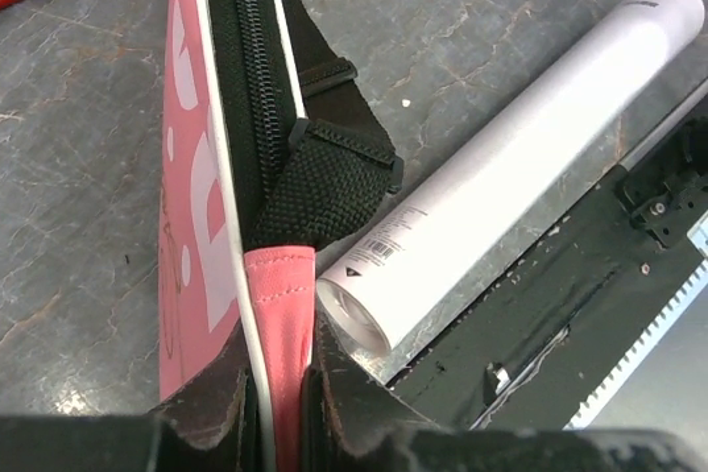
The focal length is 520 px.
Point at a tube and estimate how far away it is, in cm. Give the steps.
Location: (510, 197)
Edges: (485, 126), (547, 189)
Apparent span = √((547 - 485)² + (189 - 126)²) = 88 px
True span ≈ 6.3 cm
Depth = focal length · true span / apparent span = 520 · 6.3 / 88 = 37.2 cm
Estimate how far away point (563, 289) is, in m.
0.410
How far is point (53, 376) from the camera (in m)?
0.312
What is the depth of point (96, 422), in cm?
3.5
